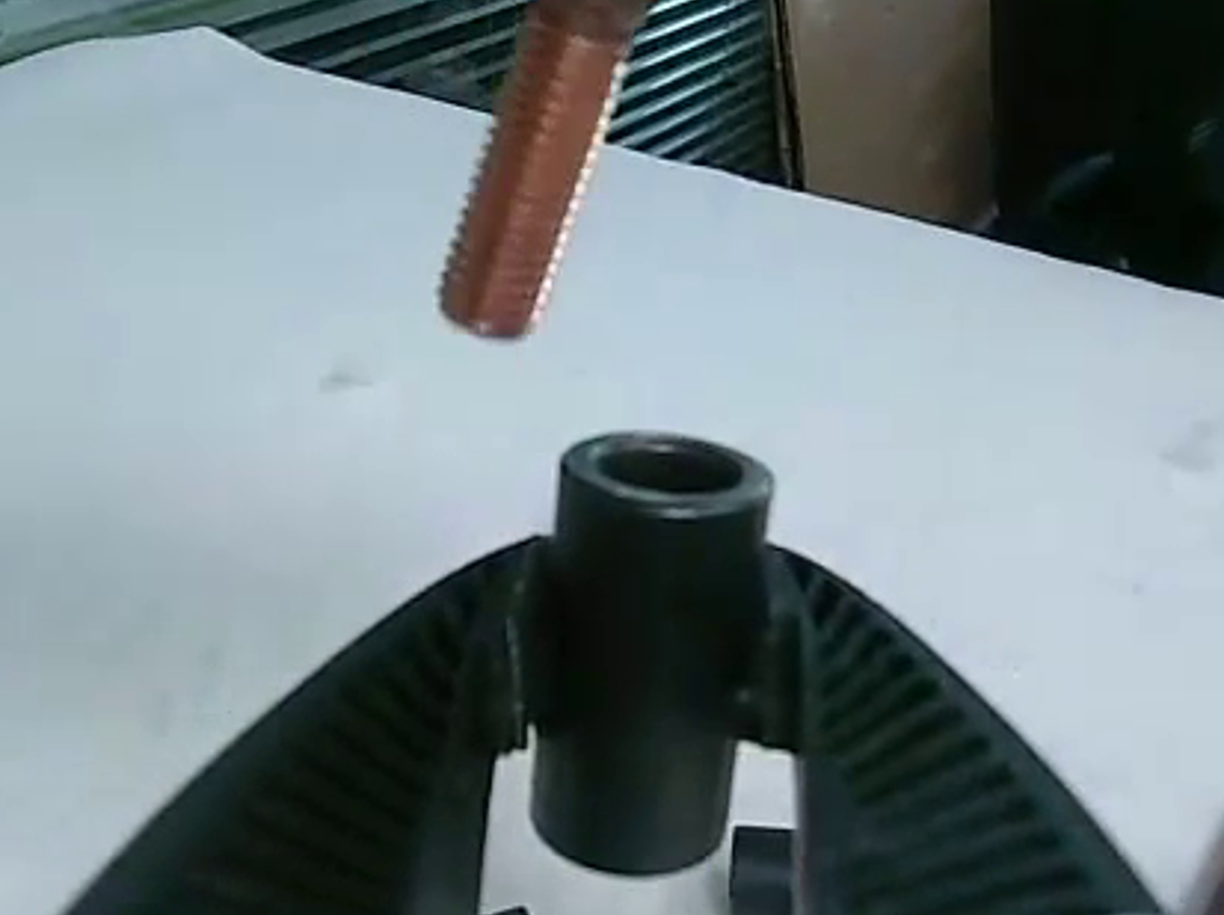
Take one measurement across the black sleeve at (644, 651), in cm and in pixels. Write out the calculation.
Physical size: about 4.2 cm
Edges: (620, 875), (668, 433)
Apparent size = sqrt((668 - 620)^2 + (875 - 433)^2) = 445 px
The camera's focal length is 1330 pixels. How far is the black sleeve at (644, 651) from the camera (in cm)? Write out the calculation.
Distance from the camera = focal length * physical size / apparent size = 1330 * 4.2 / 445 = 12.6 cm
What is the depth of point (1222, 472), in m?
0.36
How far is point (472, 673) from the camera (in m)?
0.11
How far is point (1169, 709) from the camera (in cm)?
28.5
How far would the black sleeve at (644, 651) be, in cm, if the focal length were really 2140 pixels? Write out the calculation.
Distance from the camera = focal length * physical size / apparent size = 2140 * 4.2 / 445 = 20.2 cm
